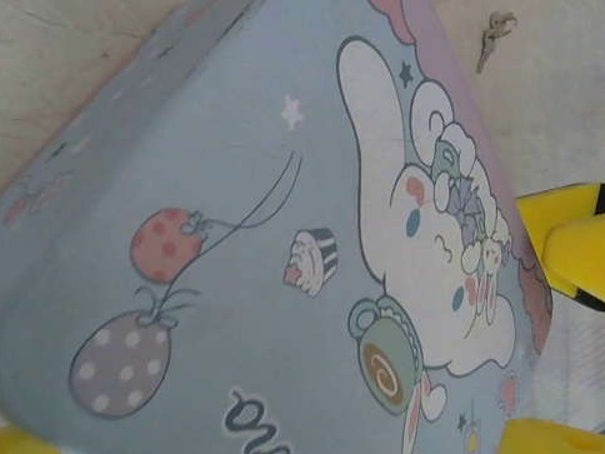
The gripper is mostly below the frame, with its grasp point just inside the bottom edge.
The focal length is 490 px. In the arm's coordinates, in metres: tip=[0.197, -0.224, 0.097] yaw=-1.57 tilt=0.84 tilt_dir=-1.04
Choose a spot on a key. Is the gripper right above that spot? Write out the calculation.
Key: at (490, 39)
Where the gripper would land: (260, 438)
Offset right in the image: about 0.243 m
Offset up in the image: about 0.154 m
Image right, in the arm's axes = (cos(yaw), sin(yaw)) = (cos(-1.57), sin(-1.57)) = (0.001, -1.000)
Image up, in the arm's axes = (-sin(yaw), cos(yaw)) = (1.000, 0.001)
Move = offset right * image right + offset up * image up = 0.243 * (0.001, -1.000) + 0.154 * (1.000, 0.001) = (0.154, -0.243) m
Goal = tip + move = (0.197, -0.224) + (0.154, -0.243) = (0.351, -0.467) m
Distance to move = sqrt(0.154^2 + (-0.243)^2) = 0.288 m
Lined up (within 0.02 m)? 0.288 >= 0.02, so no
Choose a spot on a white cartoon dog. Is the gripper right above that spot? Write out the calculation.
White cartoon dog: at (430, 247)
Where the gripper would land: (260, 438)
Offset right in the image: about 0.061 m
Offset up in the image: about 0.036 m
Image right, in the arm's axes = (cos(yaw), sin(yaw)) = (cos(-1.57), sin(-1.57)) = (0.001, -1.000)
Image up, in the arm's axes = (-sin(yaw), cos(yaw)) = (1.000, 0.001)
Move = offset right * image right + offset up * image up = 0.061 * (0.001, -1.000) + 0.036 * (1.000, 0.001) = (0.036, -0.061) m
Goal = tip + move = (0.197, -0.224) + (0.036, -0.061) = (0.233, -0.285) m
Distance to move = sqrt(0.036^2 + (-0.061)^2) = 0.071 m
Lined up (within 0.02 m)? 0.071 >= 0.02, so no
